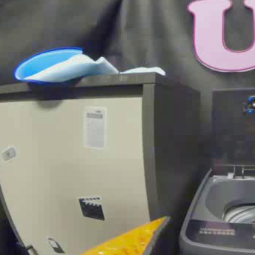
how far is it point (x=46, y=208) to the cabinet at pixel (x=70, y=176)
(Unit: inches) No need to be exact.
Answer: Around 4in
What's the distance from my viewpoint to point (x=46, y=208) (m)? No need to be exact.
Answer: Around 0.38m
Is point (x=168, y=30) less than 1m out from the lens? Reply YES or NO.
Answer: YES
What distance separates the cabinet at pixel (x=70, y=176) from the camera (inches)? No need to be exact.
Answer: Around 14in
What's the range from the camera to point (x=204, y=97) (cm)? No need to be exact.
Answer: Around 72cm
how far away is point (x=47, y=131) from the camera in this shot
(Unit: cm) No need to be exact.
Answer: Around 36cm
